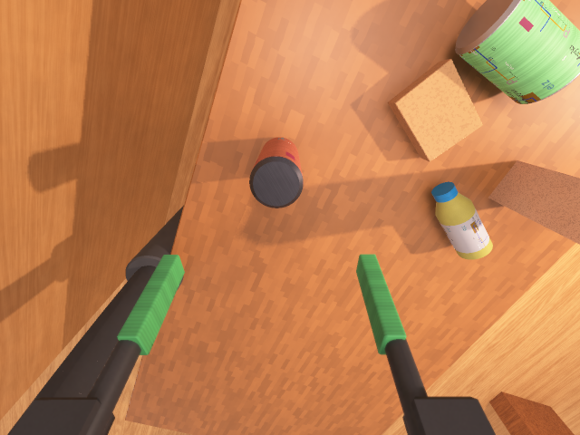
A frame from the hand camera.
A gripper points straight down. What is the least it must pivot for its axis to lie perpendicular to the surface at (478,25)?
approximately 90°
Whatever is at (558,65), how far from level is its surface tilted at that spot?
approximately 13°
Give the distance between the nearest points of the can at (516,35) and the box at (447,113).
approximately 0.007 m
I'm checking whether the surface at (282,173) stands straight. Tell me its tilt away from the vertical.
approximately 90°
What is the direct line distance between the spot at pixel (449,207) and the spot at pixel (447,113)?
approximately 0.125 m
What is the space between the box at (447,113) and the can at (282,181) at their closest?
approximately 0.132 m
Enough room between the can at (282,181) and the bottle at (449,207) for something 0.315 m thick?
no
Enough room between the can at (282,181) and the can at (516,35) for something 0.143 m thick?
yes
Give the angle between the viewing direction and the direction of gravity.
approximately 25°
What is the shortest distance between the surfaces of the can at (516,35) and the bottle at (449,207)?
approximately 0.114 m
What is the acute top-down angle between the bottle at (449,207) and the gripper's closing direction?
approximately 53°
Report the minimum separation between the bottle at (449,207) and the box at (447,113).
approximately 0.048 m
